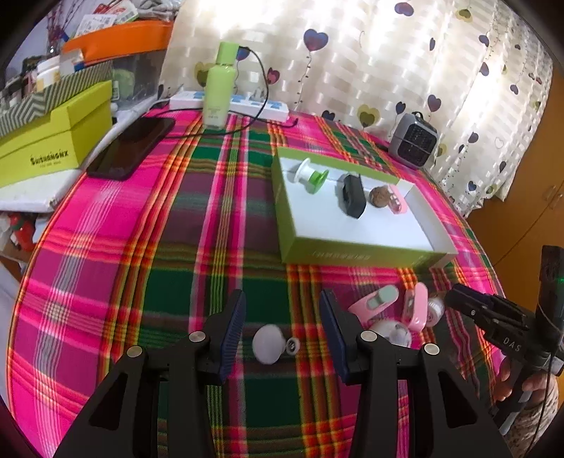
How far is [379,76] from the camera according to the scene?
1.451 ft

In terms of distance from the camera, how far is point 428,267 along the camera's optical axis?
232mm

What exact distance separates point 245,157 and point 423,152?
444mm

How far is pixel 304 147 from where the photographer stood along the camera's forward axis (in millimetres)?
342

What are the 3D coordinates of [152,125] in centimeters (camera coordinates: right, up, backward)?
(-20.0, 17.7, -26.0)

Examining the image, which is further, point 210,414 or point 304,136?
point 304,136

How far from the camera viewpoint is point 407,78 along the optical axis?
426 millimetres

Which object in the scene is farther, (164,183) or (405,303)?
(164,183)

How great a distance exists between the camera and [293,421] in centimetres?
10.5

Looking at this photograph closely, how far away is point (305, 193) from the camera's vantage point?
25.4 cm

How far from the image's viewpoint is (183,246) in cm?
16.9

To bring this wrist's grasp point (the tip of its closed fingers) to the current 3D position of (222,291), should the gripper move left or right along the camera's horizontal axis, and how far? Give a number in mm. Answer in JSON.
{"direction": "left", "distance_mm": 44}

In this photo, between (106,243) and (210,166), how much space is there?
0.498 feet

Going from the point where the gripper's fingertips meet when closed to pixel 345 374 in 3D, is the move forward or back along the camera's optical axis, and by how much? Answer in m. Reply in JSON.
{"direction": "back", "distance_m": 0.066}

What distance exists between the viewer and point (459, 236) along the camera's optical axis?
0.327 metres

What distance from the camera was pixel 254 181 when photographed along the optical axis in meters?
0.245

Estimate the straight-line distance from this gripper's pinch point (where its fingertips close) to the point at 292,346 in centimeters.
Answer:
4.0

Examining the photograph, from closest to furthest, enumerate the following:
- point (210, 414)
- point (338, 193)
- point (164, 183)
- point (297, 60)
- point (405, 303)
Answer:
point (210, 414)
point (405, 303)
point (164, 183)
point (338, 193)
point (297, 60)

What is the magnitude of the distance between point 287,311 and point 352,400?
8.8 cm

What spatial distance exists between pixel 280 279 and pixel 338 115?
557mm

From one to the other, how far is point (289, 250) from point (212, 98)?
27.2 centimetres

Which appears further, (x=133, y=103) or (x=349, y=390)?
(x=133, y=103)

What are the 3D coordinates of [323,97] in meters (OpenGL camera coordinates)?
(0.113, 0.386, -0.489)

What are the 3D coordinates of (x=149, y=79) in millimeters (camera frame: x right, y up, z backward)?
(-323, 394, -347)

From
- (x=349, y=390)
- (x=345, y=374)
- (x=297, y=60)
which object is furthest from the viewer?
(x=297, y=60)

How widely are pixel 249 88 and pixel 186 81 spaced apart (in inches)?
6.82

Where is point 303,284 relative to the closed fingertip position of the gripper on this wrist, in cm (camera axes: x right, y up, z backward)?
(1.8, -0.2, -4.7)
